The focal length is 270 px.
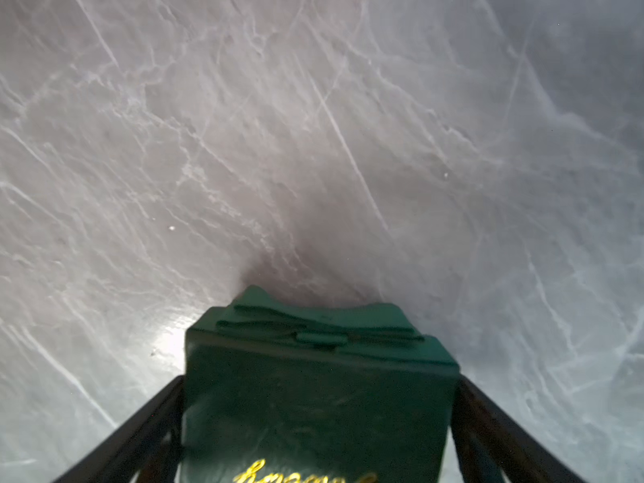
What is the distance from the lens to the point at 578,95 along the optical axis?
4.17 inches

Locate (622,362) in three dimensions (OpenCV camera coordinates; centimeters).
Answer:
(13.0, 4.9, 11.9)

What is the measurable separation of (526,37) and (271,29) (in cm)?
9.9

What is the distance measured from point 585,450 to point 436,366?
0.108 metres

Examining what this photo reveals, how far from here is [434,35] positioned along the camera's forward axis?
0.104 metres

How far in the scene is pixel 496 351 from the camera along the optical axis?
0.119m

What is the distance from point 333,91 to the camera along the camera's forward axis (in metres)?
0.107

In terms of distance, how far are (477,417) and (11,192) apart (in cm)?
19.2

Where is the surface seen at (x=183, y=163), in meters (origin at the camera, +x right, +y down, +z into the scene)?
(-0.057, -0.030, 0.111)

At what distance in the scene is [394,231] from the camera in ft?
0.371

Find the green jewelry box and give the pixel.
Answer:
(318, 409)

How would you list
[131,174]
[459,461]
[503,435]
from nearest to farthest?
[503,435], [459,461], [131,174]

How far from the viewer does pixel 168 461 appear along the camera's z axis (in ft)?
0.270

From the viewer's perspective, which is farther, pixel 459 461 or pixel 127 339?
pixel 127 339

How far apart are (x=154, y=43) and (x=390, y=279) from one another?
0.131m

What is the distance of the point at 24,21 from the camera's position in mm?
105

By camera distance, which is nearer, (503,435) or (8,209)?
(503,435)

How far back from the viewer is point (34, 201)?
0.371 ft
